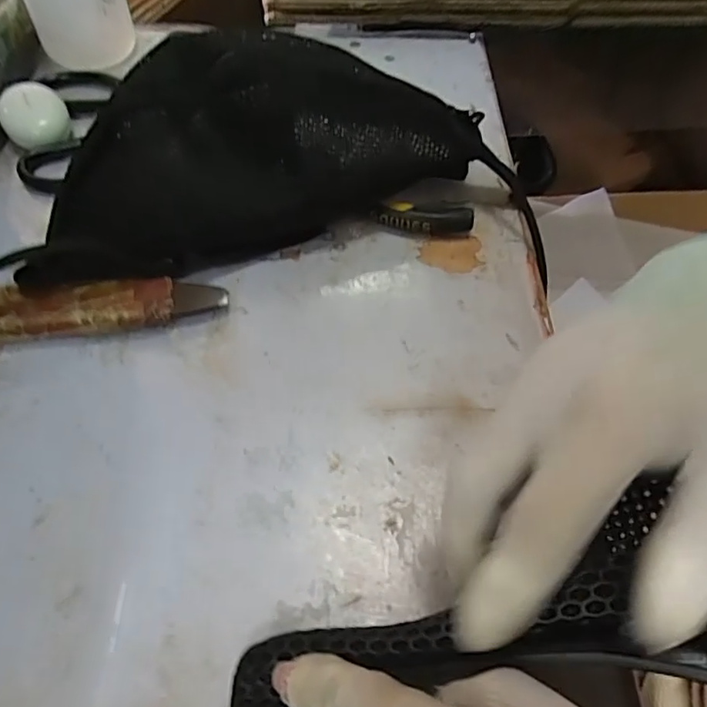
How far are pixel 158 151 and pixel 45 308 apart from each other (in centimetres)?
12.0

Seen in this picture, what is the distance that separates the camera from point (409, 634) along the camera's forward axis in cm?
20.1

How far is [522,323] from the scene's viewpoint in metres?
0.339

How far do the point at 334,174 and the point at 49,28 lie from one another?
0.979ft

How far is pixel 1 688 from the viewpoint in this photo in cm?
22.0

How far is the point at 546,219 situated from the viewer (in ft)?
2.703

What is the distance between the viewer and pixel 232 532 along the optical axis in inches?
10.29

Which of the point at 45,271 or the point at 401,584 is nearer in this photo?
the point at 401,584

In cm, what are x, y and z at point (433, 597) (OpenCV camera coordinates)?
(3.7, 11.2, 24.5)

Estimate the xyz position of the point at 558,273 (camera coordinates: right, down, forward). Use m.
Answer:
(0.342, -0.131, 0.924)

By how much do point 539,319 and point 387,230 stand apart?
119 millimetres

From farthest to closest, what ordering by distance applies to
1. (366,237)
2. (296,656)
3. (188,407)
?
(366,237) → (188,407) → (296,656)

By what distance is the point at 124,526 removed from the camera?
261 millimetres

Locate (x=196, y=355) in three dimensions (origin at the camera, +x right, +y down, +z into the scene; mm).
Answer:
(-93, 2, 323)

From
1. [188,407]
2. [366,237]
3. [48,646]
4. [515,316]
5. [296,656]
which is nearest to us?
[296,656]

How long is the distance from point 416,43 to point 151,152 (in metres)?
0.306

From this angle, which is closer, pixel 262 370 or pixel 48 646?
pixel 48 646

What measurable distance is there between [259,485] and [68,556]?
0.094 metres

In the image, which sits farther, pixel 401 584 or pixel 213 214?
pixel 213 214

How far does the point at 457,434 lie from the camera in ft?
0.964

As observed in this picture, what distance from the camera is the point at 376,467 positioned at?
0.926ft

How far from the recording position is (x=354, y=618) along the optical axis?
239 millimetres

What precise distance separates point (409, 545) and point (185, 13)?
951mm
